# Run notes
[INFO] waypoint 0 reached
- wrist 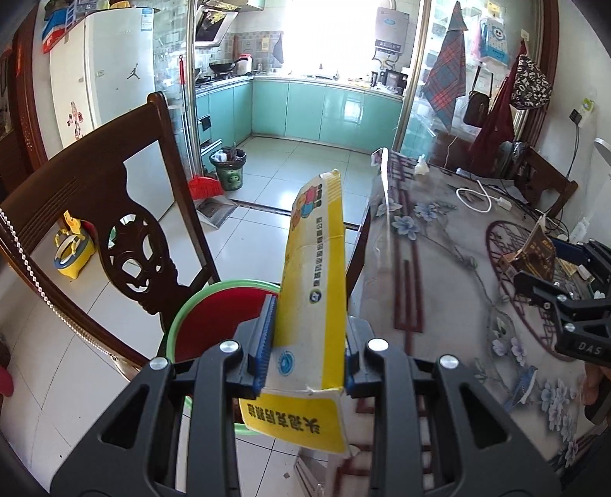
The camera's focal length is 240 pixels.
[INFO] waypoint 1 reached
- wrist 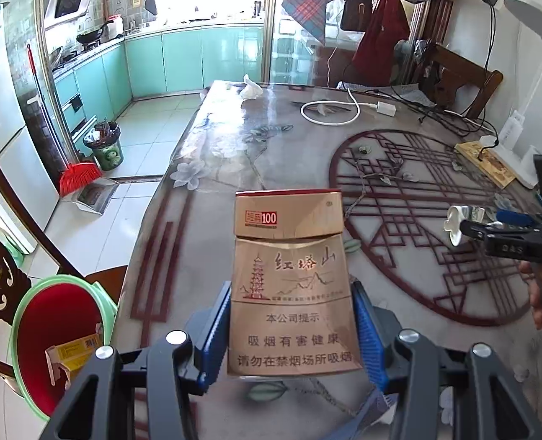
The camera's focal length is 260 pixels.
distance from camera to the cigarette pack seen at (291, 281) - 0.109 m
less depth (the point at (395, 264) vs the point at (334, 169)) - the point at (395, 264)
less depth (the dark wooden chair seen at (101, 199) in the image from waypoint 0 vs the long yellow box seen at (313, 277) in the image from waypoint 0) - the long yellow box
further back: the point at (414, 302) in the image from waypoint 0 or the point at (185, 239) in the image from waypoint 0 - the point at (185, 239) in the image from waypoint 0
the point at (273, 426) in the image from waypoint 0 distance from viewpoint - 0.078 m
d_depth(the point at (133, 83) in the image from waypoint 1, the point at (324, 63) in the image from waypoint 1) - 1.204 m
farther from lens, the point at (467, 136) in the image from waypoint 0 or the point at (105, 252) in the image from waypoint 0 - the point at (467, 136) in the image from waypoint 0
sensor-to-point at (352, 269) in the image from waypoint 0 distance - 1.009 m
